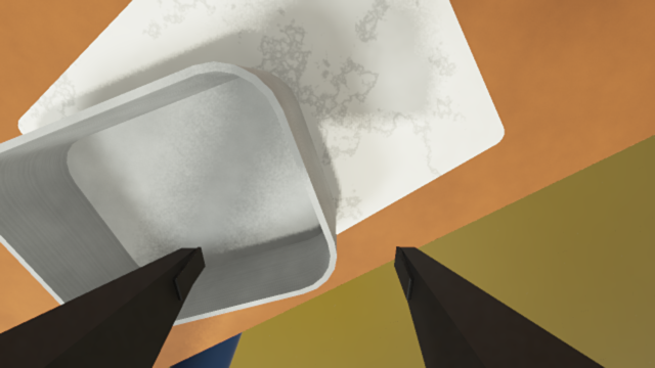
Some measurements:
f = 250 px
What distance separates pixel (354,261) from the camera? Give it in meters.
0.293 m
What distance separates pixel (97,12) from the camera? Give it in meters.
0.206 m
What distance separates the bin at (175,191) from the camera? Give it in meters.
0.260 m
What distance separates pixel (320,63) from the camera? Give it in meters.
0.216 m
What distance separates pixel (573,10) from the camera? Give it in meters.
0.199 m
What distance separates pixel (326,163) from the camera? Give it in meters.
0.249 m
